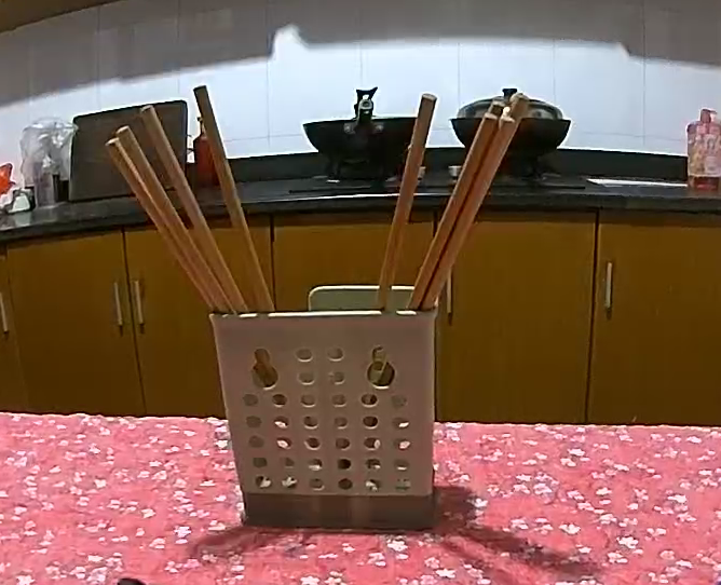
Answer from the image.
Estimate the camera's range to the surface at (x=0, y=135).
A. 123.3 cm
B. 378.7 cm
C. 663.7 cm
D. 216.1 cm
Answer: D. 216.1 cm
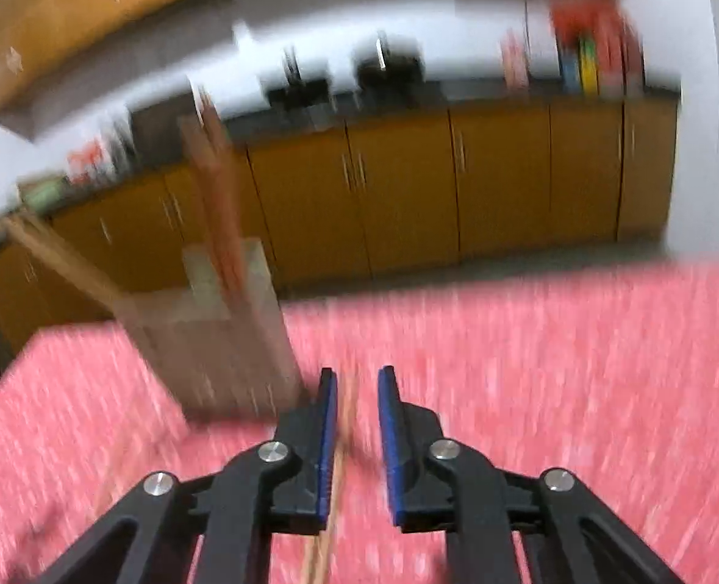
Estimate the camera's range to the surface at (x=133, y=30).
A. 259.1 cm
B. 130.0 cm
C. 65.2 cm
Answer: B. 130.0 cm
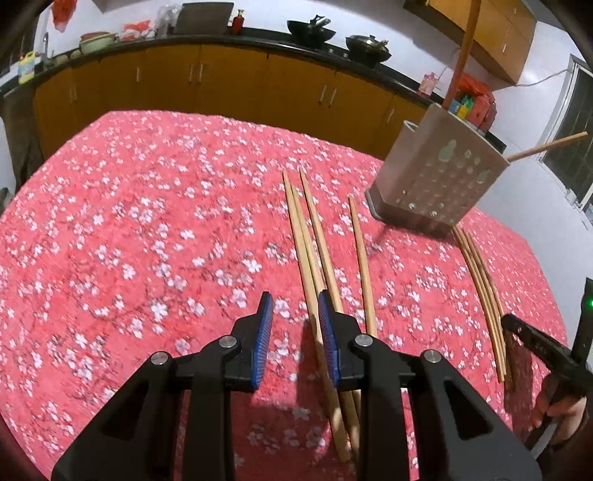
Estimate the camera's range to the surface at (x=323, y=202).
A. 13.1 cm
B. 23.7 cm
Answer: B. 23.7 cm
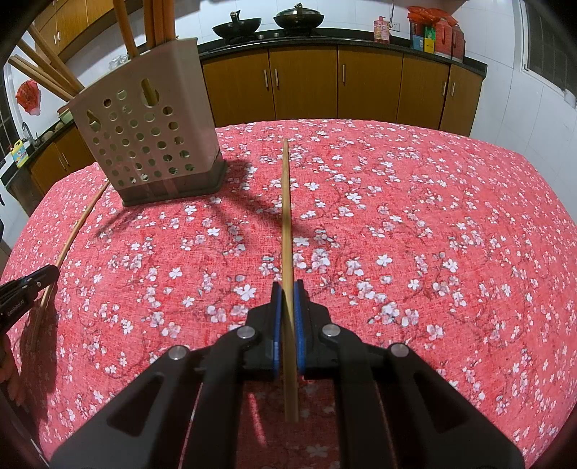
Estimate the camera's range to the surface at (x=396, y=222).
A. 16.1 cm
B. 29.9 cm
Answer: A. 16.1 cm
